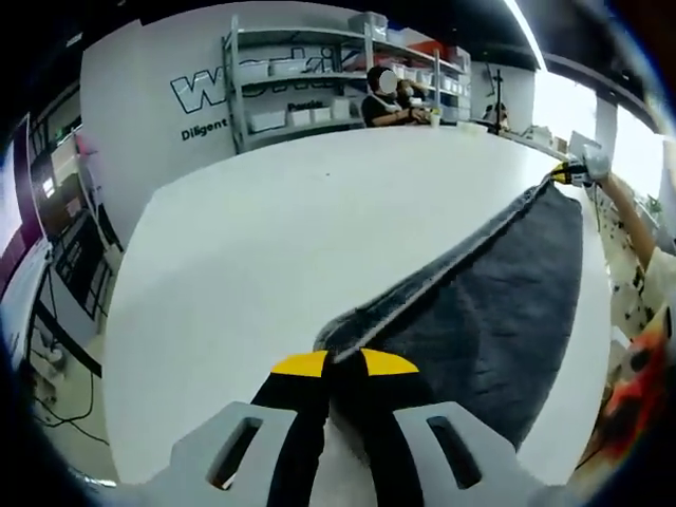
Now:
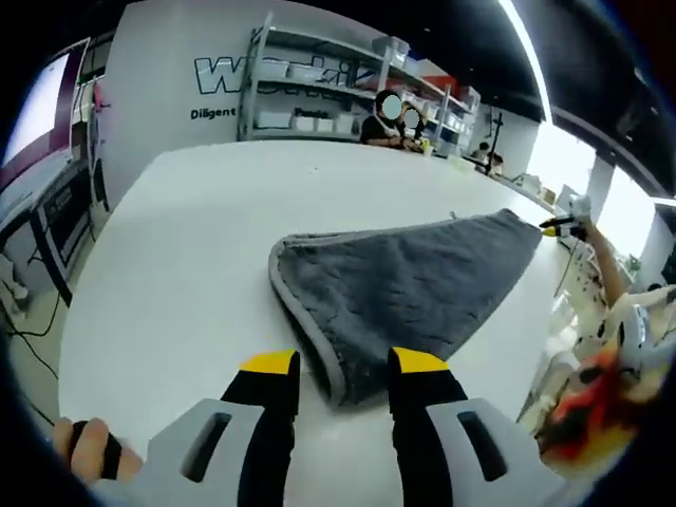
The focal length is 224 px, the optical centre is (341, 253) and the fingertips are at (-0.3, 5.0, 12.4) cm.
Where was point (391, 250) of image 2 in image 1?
[461, 300]
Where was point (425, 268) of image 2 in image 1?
[499, 313]
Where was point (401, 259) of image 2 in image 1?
[473, 310]
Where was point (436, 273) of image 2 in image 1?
[511, 313]
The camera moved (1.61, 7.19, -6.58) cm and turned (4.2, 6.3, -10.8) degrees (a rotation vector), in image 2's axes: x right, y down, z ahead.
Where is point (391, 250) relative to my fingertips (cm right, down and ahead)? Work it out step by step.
Same point in image 1: (461, 300)
Lens distortion: noticeable, but triangulation still works here
Corrected for the turn = (461, 300) rotated by (-4.2, -6.3, 10.8) degrees = (421, 334)
Disparity in y = 334 - 250 = 84 px
Pixels from centre = 334 - 253 = 81 px
Depth = (focal length * move down - pixels from centre * move ahead) / disparity = (224 * 7.19 - 81 * (-6.58)) / 84 = (1610.56 - (-532.98)) / 84 = 2143.54 / 84 = 25.5 cm
Right of the camera = (x - centre x) * depth / focal length = (391 - 341) * 25.5 / 224 = 5.7 cm
Down from the camera = (y - centre y) * depth / focal length = (250 - 253) * 25.5 / 224 = -0.3 cm
Offset = (right, down, depth) - fingertips = (5.7, -0.3, 25.5) - (-0.3, 5.0, 12.4) = (6.0, -5.3, 13.1) cm
Between the fingers? no
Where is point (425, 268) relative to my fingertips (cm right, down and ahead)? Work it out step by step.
Same point in image 1: (499, 313)
Lens distortion: too large to triangulate
Estimated depth ≈ 23.0 cm
Right of the camera ≈ 9.0 cm
Down from the camera ≈ 1.7 cm
Offset = (right, down, depth) - fingertips = (9.0, 1.7, 23.0) - (-0.3, 5.0, 12.4) = (9.3, -3.3, 10.6) cm
Between the fingers? no
